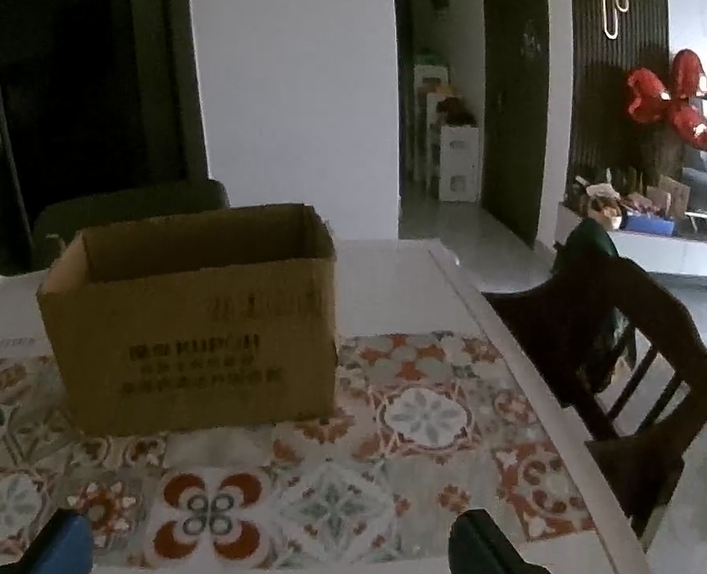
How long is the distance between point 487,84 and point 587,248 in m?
3.01

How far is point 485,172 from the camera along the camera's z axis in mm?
3459

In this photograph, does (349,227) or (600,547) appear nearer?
(600,547)

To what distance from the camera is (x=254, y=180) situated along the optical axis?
1478 mm

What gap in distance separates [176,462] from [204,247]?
21.0 cm

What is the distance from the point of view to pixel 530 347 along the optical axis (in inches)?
28.11

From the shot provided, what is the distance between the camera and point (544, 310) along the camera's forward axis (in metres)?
0.71

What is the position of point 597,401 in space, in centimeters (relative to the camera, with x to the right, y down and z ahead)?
(33.5, 13.7, 59.5)

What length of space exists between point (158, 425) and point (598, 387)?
1.838 ft

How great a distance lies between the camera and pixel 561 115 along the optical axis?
7.754 feet

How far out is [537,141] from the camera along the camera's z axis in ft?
8.85

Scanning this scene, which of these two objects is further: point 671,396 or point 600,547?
point 671,396

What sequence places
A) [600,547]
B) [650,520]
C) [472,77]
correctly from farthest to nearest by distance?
[472,77] > [650,520] > [600,547]

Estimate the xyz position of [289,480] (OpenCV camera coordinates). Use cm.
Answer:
(-4.6, 14.4, 34.7)

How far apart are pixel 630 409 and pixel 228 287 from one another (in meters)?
0.53

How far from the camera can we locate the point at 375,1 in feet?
4.26

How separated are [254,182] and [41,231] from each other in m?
0.80

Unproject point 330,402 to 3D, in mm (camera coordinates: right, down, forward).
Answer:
(-19, 97, 407)

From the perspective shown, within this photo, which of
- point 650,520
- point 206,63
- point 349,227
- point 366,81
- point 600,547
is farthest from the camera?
point 349,227

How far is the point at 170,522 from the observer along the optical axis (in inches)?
11.92

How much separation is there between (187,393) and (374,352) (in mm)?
207

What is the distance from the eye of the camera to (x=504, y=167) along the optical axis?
3.16 m
